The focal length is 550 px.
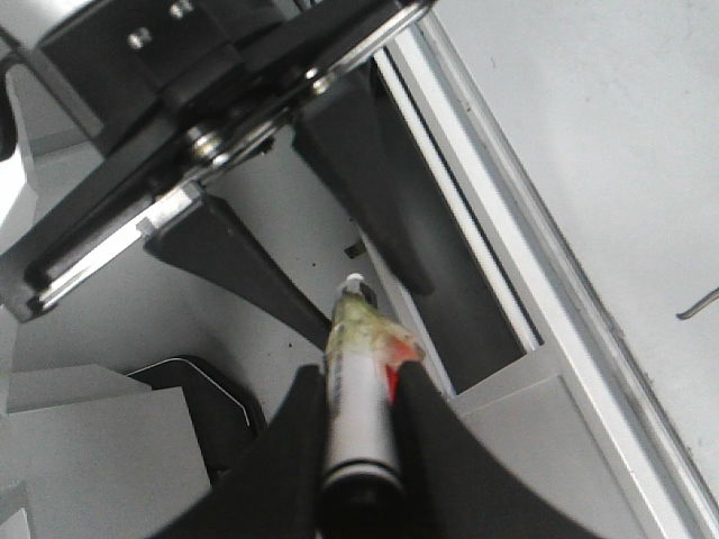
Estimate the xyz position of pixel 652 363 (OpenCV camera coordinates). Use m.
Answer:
(0.130, 0.048, 0.251)

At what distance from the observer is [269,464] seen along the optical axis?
7.6 centimetres

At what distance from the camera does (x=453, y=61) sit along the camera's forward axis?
328 millimetres

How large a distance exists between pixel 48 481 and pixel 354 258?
2.511 feet

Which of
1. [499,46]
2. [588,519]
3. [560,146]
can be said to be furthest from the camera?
[588,519]

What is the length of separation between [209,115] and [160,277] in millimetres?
1090

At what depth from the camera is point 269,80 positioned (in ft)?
0.50

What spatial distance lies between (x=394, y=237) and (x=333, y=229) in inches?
41.95

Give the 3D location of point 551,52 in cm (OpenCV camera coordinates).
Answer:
(8.2, -9.0, 24.3)

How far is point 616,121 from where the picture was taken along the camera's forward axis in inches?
8.64

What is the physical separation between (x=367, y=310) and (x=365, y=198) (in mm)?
34

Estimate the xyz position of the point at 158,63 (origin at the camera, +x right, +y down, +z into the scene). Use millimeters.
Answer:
(-49, -47, 134)

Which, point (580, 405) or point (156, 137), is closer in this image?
point (156, 137)

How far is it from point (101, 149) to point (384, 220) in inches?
3.16

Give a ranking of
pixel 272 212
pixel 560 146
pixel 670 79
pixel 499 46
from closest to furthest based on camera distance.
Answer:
pixel 670 79
pixel 560 146
pixel 499 46
pixel 272 212

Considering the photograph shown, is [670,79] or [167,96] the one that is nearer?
[167,96]

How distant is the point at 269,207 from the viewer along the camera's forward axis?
124.4 cm

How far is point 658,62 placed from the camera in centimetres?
19.0

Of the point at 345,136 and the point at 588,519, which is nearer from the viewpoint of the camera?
the point at 345,136

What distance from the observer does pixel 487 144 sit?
0.32m

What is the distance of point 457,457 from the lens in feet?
0.26

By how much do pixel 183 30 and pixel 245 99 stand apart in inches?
0.99

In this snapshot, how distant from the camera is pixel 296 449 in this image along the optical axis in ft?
0.26
